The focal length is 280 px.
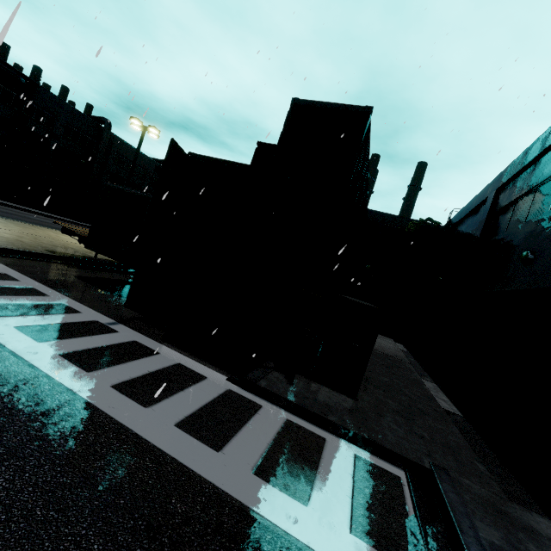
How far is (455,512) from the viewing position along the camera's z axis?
4.02 m

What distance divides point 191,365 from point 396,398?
20.5 feet

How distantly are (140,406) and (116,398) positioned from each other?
423mm

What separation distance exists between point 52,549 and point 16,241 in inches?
597

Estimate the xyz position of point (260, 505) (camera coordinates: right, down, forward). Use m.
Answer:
(-0.19, 2.84, 3.40)

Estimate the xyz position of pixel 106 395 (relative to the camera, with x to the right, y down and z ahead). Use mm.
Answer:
(-2758, 1958, 4492)

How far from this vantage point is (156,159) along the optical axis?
54.9m

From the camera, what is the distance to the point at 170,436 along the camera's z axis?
4.05 m

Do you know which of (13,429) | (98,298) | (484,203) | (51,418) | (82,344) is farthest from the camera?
(484,203)

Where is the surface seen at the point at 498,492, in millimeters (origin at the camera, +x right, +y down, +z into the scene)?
(4105, 3979, 5062)

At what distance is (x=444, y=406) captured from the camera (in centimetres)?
976

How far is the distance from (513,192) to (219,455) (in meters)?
15.4

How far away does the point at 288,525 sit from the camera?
3.26 metres

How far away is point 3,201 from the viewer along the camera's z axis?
3384 centimetres

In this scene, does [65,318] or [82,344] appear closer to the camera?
[82,344]

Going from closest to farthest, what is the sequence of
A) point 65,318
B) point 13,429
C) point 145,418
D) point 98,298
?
point 13,429 < point 145,418 < point 65,318 < point 98,298

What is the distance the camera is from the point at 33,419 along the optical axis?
354cm

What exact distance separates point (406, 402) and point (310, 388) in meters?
3.60

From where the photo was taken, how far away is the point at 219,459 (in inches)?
155

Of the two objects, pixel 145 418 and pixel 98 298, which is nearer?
pixel 145 418

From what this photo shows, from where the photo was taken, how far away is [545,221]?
29.2 ft

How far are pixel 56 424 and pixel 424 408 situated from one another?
9106mm
